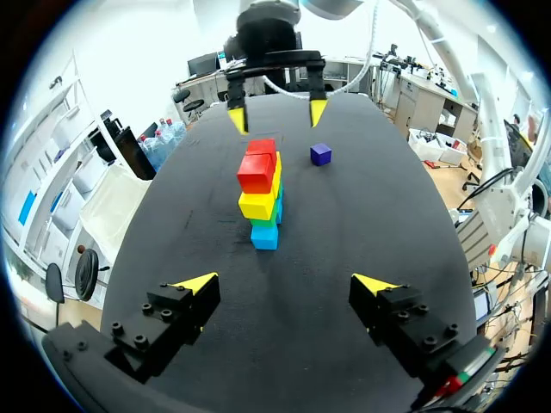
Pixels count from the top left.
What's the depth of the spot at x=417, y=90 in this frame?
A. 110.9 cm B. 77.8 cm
A
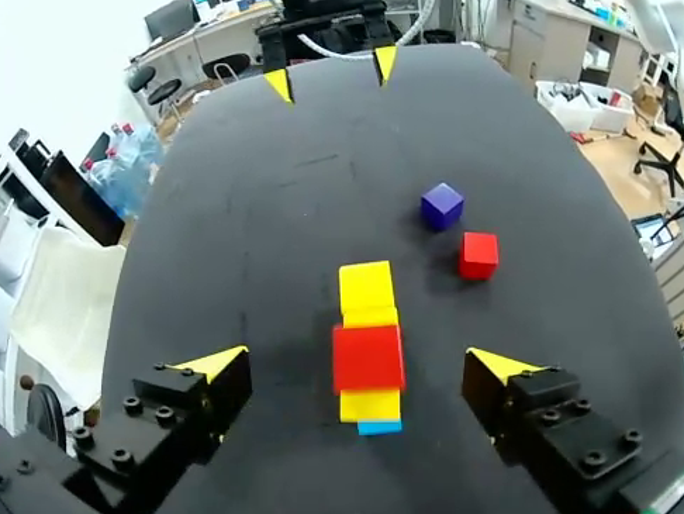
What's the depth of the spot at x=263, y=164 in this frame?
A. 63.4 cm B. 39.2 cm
B
